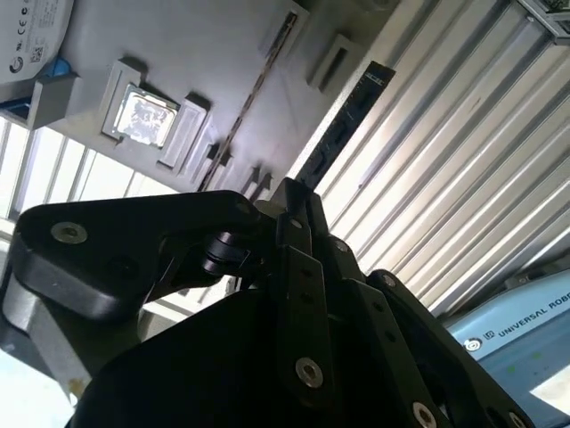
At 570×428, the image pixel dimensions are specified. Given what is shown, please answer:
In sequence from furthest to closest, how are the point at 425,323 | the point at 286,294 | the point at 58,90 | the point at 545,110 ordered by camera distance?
the point at 545,110
the point at 58,90
the point at 425,323
the point at 286,294

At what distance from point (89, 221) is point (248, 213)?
45mm

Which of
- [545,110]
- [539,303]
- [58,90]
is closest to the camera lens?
[58,90]

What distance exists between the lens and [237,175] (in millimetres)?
269

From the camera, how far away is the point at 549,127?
261 millimetres

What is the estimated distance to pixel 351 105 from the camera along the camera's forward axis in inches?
5.69

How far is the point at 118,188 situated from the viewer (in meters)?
0.285

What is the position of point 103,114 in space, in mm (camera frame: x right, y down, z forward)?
(-124, -68, 240)

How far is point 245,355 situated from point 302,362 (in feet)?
0.042

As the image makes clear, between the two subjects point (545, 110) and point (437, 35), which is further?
point (545, 110)

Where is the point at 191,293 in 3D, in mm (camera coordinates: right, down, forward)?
(-90, 77, 338)

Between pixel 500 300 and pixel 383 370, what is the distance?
29.6cm

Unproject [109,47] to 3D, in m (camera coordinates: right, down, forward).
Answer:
(-0.114, -0.108, 0.227)

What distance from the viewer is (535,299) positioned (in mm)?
300

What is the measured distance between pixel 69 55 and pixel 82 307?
22.7 cm

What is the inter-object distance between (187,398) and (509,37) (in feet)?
0.924

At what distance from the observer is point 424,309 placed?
106mm

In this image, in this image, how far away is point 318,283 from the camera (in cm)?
8.9

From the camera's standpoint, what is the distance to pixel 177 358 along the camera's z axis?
63 millimetres

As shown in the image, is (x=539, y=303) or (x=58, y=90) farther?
(x=539, y=303)

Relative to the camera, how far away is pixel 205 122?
0.819ft

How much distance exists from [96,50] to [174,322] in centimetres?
25.0

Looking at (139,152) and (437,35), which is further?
(139,152)
